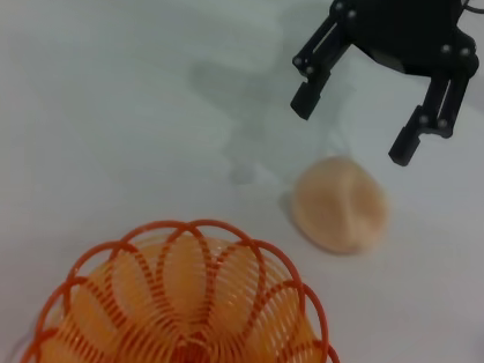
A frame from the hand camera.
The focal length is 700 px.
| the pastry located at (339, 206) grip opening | 6.3 centimetres |
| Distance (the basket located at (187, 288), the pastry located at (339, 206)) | 11.8 centimetres |
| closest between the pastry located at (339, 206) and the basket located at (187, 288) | the basket |
